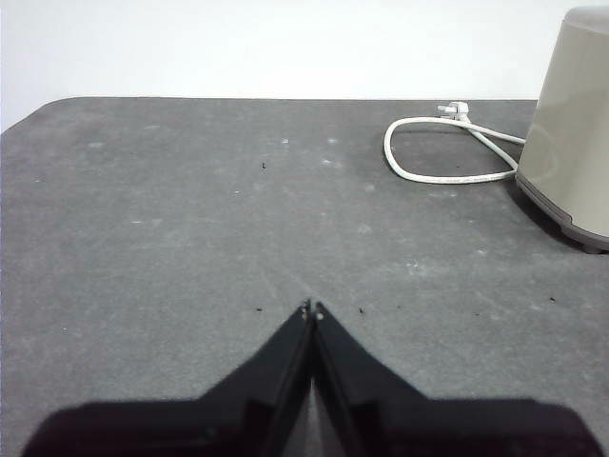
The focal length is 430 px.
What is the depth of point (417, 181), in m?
0.49
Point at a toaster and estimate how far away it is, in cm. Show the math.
Location: (576, 125)
Edge pixels: (562, 24), (562, 230)
Apparent size = 230 − 24 = 206 px
Physical size ≈ 18.1 cm
Depth = focal length × physical size ÷ apparent size = 430 × 18.1 ÷ 206 = 37.8 cm
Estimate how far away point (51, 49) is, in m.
0.68
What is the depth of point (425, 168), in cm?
52.4
